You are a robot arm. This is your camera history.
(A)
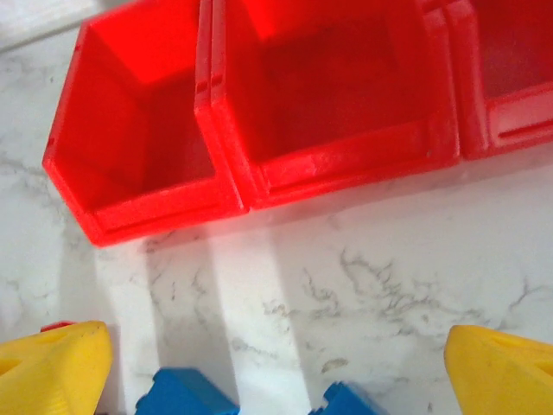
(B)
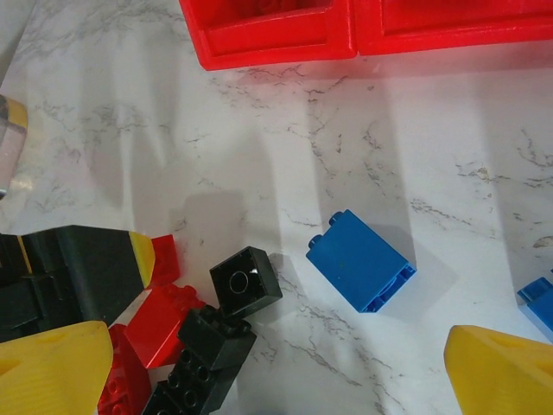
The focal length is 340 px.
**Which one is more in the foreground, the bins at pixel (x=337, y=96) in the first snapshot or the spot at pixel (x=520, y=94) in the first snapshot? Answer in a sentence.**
Weighing the bins at pixel (x=337, y=96) in the first snapshot against the spot at pixel (x=520, y=94) in the first snapshot for camera distance, the nearer is the spot at pixel (x=520, y=94) in the first snapshot.

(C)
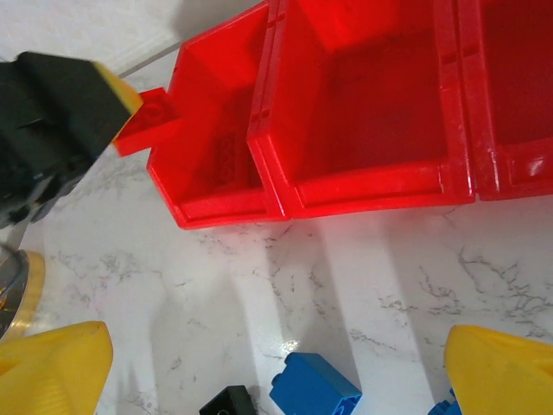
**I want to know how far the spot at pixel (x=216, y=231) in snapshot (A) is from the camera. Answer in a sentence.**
By my estimate, the spot at pixel (x=216, y=231) in snapshot (A) is 24.4 cm from the camera.

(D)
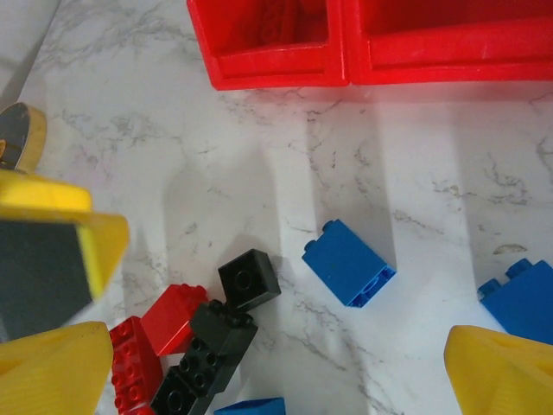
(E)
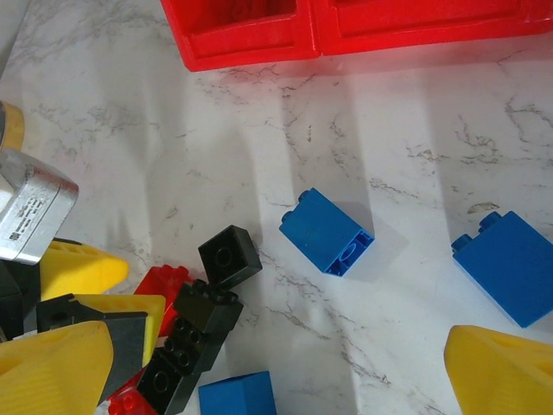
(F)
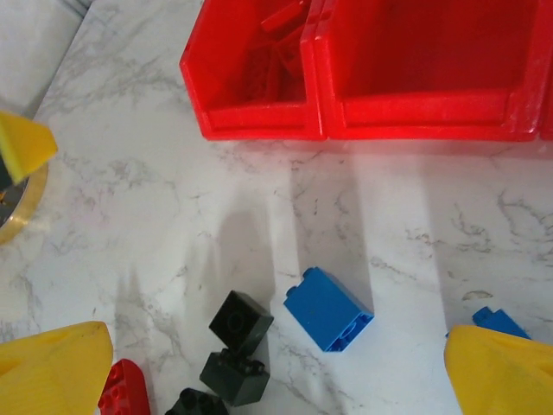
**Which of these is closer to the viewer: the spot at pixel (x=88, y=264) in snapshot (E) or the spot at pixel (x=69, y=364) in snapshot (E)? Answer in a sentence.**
The spot at pixel (x=88, y=264) in snapshot (E) and the spot at pixel (x=69, y=364) in snapshot (E) differ in depth, and the closer of them is the spot at pixel (x=69, y=364) in snapshot (E).

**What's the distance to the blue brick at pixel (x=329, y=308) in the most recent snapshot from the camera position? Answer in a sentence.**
Looking through the camera, the blue brick at pixel (x=329, y=308) in the most recent snapshot is about 19.5 cm away.

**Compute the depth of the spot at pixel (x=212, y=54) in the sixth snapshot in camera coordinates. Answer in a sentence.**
Looking through the camera, the spot at pixel (x=212, y=54) in the sixth snapshot is about 29.0 cm away.

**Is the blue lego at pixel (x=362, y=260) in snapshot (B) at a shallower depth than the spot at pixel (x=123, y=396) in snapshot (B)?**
yes

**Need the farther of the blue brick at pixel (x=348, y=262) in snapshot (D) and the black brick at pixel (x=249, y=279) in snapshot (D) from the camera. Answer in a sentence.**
Between the blue brick at pixel (x=348, y=262) in snapshot (D) and the black brick at pixel (x=249, y=279) in snapshot (D), the object deeper in the scene is the black brick.

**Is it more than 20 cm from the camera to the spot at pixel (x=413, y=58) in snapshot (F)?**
yes

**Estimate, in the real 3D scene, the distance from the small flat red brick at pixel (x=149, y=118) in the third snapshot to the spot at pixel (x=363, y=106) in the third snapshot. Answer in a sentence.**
As the crow flies, the small flat red brick at pixel (x=149, y=118) in the third snapshot to the spot at pixel (x=363, y=106) in the third snapshot is 17.0 cm.

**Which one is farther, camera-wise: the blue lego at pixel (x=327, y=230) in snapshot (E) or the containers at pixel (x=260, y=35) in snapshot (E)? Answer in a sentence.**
For the blue lego at pixel (x=327, y=230) in snapshot (E) versus the containers at pixel (x=260, y=35) in snapshot (E), the deeper object is the containers.

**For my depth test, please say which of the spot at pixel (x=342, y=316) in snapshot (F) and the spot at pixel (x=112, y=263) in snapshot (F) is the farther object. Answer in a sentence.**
Comparing the spot at pixel (x=112, y=263) in snapshot (F) and the spot at pixel (x=342, y=316) in snapshot (F), the more distant object is the spot at pixel (x=112, y=263) in snapshot (F).

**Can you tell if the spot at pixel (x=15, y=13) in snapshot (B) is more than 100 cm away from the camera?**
no

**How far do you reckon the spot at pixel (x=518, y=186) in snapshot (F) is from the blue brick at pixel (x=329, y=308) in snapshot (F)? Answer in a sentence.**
Going straight from the spot at pixel (x=518, y=186) in snapshot (F) to the blue brick at pixel (x=329, y=308) in snapshot (F) covers 13.2 cm.

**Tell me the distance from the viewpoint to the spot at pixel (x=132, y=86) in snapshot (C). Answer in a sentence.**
The camera sees the spot at pixel (x=132, y=86) in snapshot (C) at a depth of 57.0 cm.

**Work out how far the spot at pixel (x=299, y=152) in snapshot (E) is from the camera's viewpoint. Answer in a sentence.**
The estimated depth of the spot at pixel (x=299, y=152) in snapshot (E) from the camera is 24.2 cm.

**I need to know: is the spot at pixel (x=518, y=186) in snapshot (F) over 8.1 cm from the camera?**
yes

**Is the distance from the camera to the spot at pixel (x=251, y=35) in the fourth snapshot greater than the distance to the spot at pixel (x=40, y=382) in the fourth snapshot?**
yes

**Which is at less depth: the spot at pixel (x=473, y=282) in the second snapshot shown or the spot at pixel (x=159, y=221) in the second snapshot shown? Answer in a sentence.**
The nearer to the camera, of the spot at pixel (x=473, y=282) in the second snapshot shown and the spot at pixel (x=159, y=221) in the second snapshot shown, is the spot at pixel (x=473, y=282) in the second snapshot shown.

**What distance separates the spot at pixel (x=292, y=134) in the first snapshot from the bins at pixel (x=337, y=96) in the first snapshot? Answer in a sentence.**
The distance separating the spot at pixel (x=292, y=134) in the first snapshot and the bins at pixel (x=337, y=96) in the first snapshot is roughly 4.4 cm.

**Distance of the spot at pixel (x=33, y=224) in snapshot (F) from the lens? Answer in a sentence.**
Looking through the camera, the spot at pixel (x=33, y=224) in snapshot (F) is about 46.0 cm away.

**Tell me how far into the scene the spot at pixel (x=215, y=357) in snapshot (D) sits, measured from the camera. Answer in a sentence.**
The spot at pixel (x=215, y=357) in snapshot (D) is at a depth of 21.7 cm.

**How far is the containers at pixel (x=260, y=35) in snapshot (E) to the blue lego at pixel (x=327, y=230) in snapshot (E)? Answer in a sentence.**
The distance separating the containers at pixel (x=260, y=35) in snapshot (E) and the blue lego at pixel (x=327, y=230) in snapshot (E) is roughly 14.6 cm.

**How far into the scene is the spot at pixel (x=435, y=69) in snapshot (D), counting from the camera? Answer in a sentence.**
The depth of the spot at pixel (x=435, y=69) in snapshot (D) is 19.1 cm.

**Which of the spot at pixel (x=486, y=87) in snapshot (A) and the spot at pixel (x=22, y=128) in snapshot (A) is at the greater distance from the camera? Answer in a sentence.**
Of the spot at pixel (x=486, y=87) in snapshot (A) and the spot at pixel (x=22, y=128) in snapshot (A), the one farther from the camera is the spot at pixel (x=22, y=128) in snapshot (A).

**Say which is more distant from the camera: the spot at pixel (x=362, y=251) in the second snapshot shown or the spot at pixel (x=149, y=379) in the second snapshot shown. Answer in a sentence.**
Between the spot at pixel (x=362, y=251) in the second snapshot shown and the spot at pixel (x=149, y=379) in the second snapshot shown, the greater distance from the camera belongs to the spot at pixel (x=149, y=379) in the second snapshot shown.

